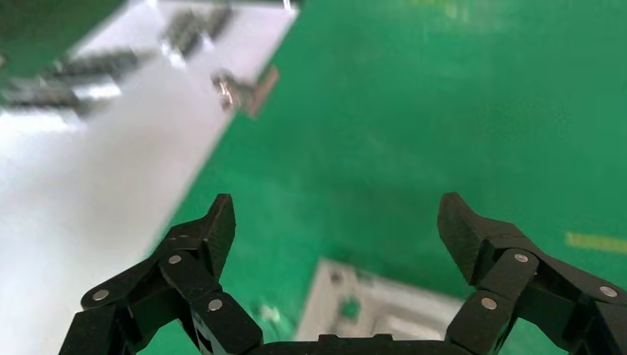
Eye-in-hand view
Prompt: Please tell me whether the spot at (528, 43) or the spot at (264, 270) is farther from the camera.
Response: the spot at (528, 43)

Prompt: am i right that the spot at (1, 124) is further from camera than the spot at (507, 285)
Response: yes

Prompt: From the spot at (230, 140), how far is the spot at (1, 124)? A rough figure will do.
Response: 0.43 metres

Prompt: Is the spot at (230, 140) out past 0.5 metres from the camera?
Response: no

Prompt: What's the straight distance from the spot at (507, 285) over to the spot at (264, 270)? A rough figure will do.
Response: 0.17 metres

Prompt: Tell me how far into the scene the spot at (498, 217) sits, measured from the camera. A rough figure will do.
Response: 0.24 metres

Prompt: Give me the range from the camera to the spot at (293, 186). A rough figure will do.
Response: 0.27 metres

Prompt: need distance the spot at (293, 186) to the spot at (528, 43)
A rough figure will do.
Response: 0.31 metres

